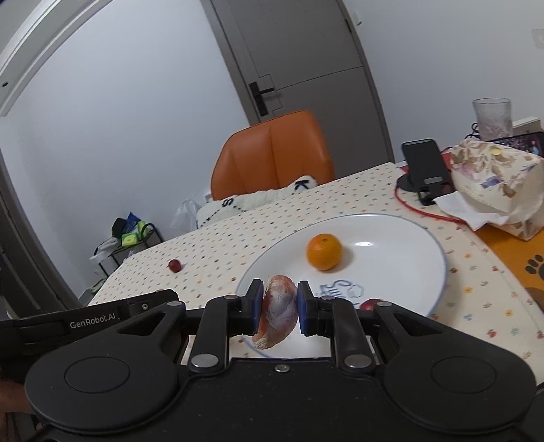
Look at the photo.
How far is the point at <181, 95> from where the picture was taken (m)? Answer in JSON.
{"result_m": 1.54}

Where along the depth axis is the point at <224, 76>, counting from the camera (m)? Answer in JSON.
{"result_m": 1.49}

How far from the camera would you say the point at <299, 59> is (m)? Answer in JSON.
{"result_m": 1.43}

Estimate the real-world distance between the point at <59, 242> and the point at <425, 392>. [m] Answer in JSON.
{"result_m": 3.02}

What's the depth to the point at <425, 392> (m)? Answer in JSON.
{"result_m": 0.04}

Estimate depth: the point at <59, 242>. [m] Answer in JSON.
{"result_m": 2.05}

